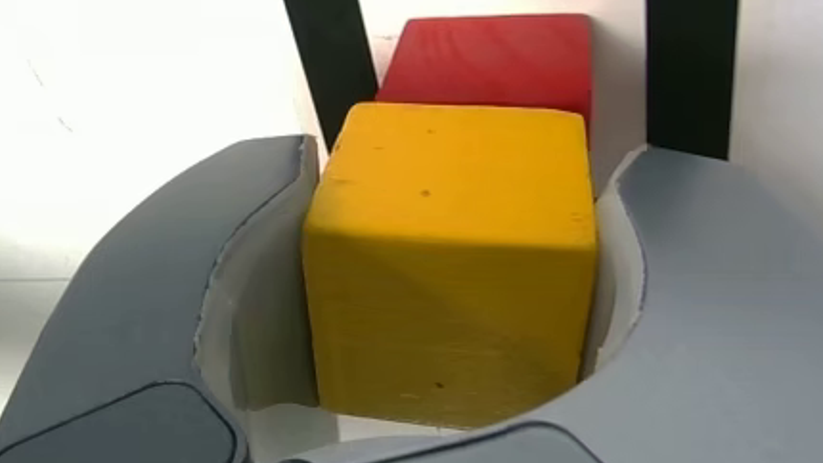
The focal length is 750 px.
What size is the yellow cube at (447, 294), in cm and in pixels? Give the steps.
Real size ≈ 5.0 cm
Opposite edges: (443, 423), (454, 108)
Apparent size = sqrt((454 - 443)^2 + (423 - 108)^2) = 315 px
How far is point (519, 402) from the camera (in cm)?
10.9
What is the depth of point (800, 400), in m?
0.06
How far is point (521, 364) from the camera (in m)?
0.10
